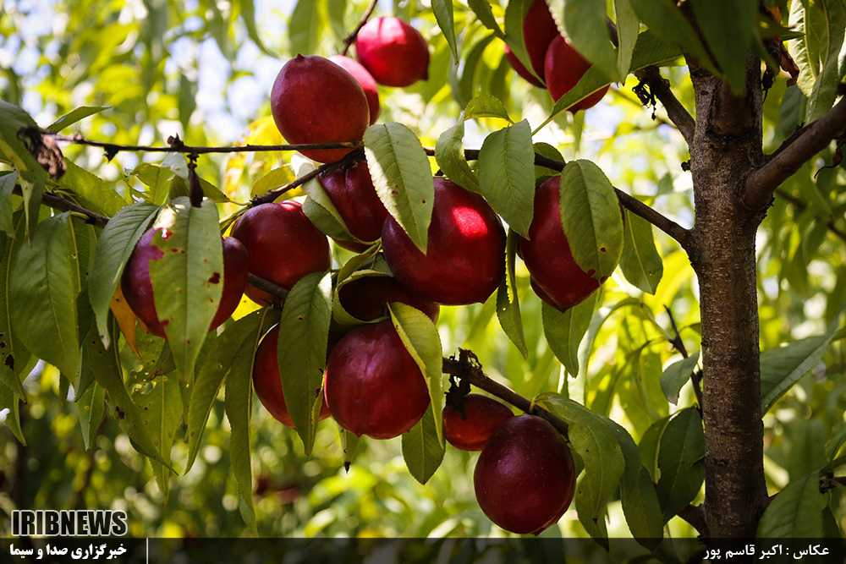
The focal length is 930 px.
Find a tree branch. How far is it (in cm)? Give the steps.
Location: (451, 364)
Edge pixels: (19, 191), (700, 511)
Apparent size = sqrt((700 - 19)^2 + (511 - 191)^2) = 752 px
Actual size: about 44.6 cm
Distance = focal length * actual size / apparent size = 930 * 44.6 / 752 = 55.2 cm
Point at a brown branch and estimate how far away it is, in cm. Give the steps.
Location: (194, 149)
Edge pixels: (41, 134), (361, 146)
Apparent size = sqrt((361 - 41)^2 + (146 - 134)^2) = 320 px
Actual size: about 16.1 cm
Distance = focal length * actual size / apparent size = 930 * 16.1 / 320 = 46.8 cm
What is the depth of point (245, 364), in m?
0.518
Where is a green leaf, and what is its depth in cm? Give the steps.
Location: (241, 421)
Edge pixels: (243, 326), (253, 533)
Apparent size = sqrt((253 - 243)^2 + (533 - 326)^2) = 207 px
Actual size: about 11.4 cm
Distance = focal length * actual size / apparent size = 930 * 11.4 / 207 = 51.2 cm
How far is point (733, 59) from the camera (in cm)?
37.8
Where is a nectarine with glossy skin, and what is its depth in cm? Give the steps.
Location: (553, 253)
Edge pixels: (538, 187), (565, 310)
Apparent size = sqrt((565 - 538)^2 + (310 - 187)^2) = 126 px
Actual size: about 6.7 cm
Distance = focal length * actual size / apparent size = 930 * 6.7 / 126 = 49.5 cm
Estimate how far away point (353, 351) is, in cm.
48.7
